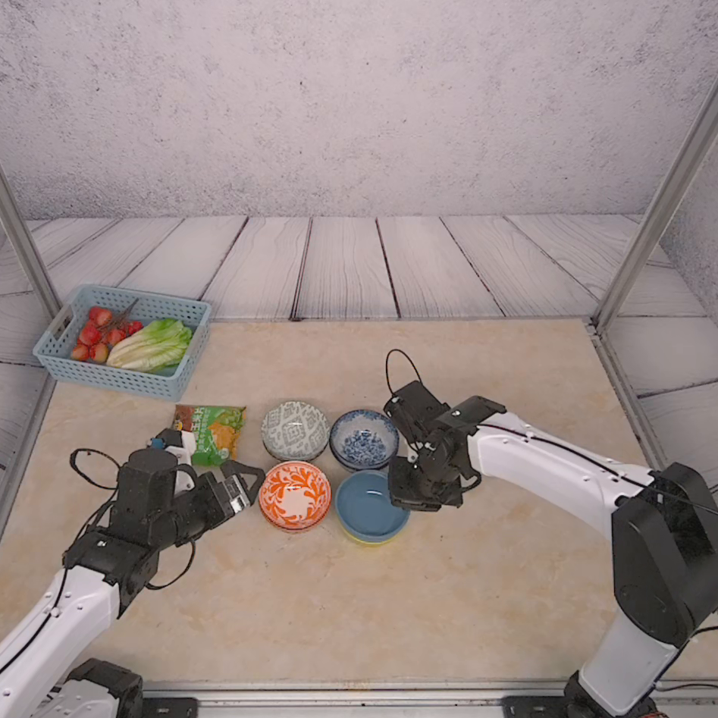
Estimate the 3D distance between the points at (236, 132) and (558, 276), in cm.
71.3
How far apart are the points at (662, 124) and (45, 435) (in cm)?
120.1
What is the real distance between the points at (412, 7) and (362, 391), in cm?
63.9
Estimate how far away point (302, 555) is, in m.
0.905
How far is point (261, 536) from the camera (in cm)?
92.1
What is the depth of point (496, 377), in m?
1.146
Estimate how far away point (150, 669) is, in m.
0.810
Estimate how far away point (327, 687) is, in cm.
80.1
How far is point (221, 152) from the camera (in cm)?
98.5
